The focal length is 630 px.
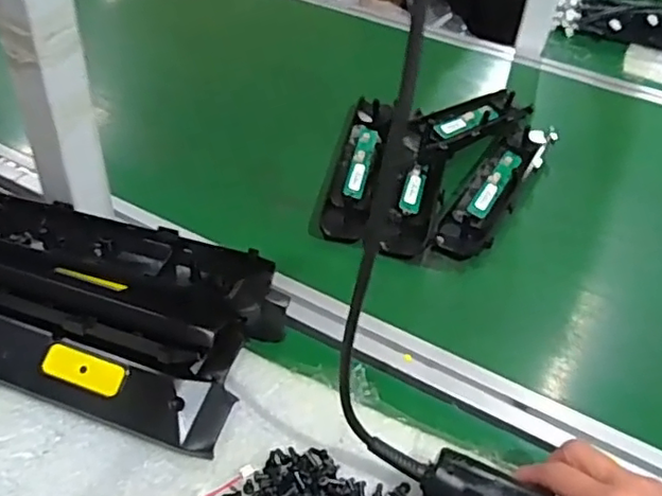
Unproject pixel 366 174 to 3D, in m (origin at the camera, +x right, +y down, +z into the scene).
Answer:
(0.040, -0.082, 0.702)

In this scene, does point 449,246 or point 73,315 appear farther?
point 449,246

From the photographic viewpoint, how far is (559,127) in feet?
2.689

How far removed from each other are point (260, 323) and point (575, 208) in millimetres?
412

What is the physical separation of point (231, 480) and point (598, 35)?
97.1 centimetres

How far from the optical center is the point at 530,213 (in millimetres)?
680

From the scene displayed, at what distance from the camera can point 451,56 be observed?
0.983 metres

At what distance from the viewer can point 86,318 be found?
449mm

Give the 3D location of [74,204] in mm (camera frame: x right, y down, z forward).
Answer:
(-209, -36, 513)

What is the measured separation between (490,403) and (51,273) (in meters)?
0.352

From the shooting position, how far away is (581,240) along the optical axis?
0.684 meters

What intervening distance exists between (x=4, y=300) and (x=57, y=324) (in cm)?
5.5

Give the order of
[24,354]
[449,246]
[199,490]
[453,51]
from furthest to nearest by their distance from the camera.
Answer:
[453,51] > [449,246] > [24,354] > [199,490]

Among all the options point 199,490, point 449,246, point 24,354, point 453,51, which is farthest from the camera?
point 453,51

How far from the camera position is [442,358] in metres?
0.524

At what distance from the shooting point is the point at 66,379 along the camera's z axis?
44.6 centimetres

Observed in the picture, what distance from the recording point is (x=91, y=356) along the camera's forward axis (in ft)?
1.477

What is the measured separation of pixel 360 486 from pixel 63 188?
32.8 centimetres

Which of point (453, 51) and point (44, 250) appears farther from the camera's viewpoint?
point (453, 51)

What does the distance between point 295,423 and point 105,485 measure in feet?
0.439

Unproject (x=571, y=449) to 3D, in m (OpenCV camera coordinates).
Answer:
(0.157, 0.132, 0.413)

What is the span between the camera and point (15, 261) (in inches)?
18.84

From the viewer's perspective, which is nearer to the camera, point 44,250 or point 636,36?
point 44,250
